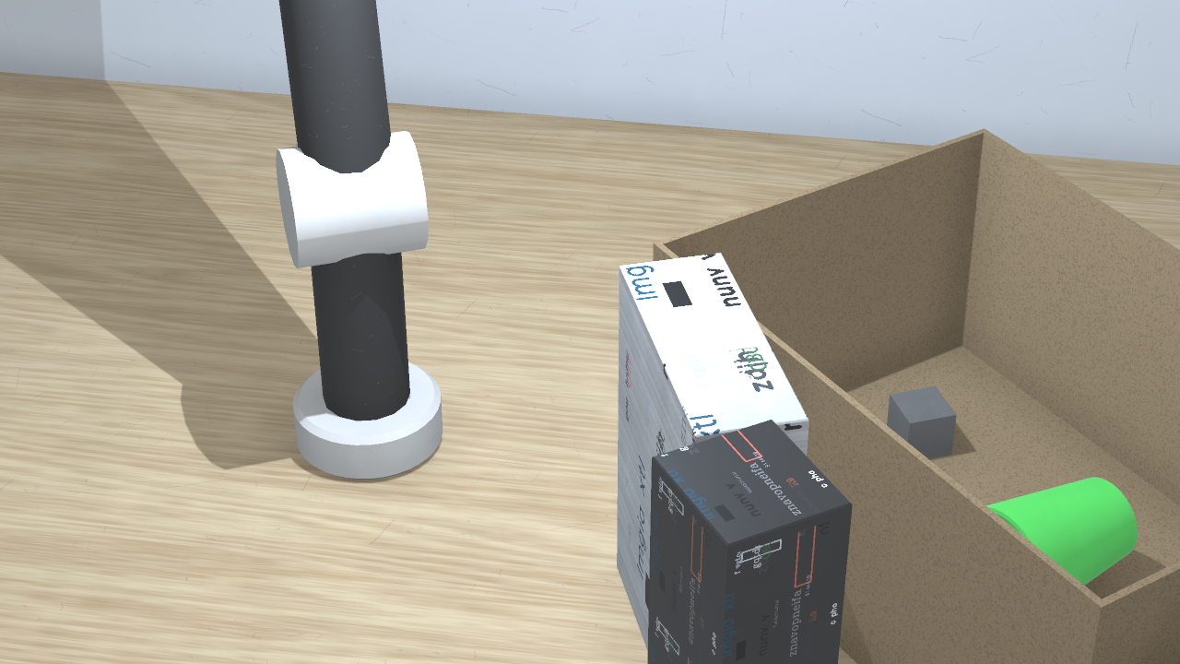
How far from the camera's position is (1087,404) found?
135.1 cm

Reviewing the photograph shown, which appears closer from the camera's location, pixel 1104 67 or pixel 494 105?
pixel 1104 67

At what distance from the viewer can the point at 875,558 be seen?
3.746 feet

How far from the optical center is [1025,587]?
103.0cm

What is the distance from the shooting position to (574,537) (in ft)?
4.218

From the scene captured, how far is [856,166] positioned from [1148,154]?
0.761 feet

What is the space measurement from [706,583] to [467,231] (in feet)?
2.166

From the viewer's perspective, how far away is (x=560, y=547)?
1.278 m

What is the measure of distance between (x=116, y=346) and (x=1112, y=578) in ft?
2.261

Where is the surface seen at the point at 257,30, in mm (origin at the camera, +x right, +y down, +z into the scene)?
(-275, -249, 1725)

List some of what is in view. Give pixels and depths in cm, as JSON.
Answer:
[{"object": "block", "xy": [923, 420], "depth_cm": 132.4}]

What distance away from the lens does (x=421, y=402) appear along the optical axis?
4.401ft

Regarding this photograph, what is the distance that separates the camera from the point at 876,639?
116.8cm

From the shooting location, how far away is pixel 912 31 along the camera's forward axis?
163.0 centimetres

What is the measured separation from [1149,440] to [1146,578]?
32.6 cm

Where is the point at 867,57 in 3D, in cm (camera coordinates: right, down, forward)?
(21.9, -21.7, 164.9)

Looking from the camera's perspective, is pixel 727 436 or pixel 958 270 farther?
pixel 958 270

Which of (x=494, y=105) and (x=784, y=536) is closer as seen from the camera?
(x=784, y=536)
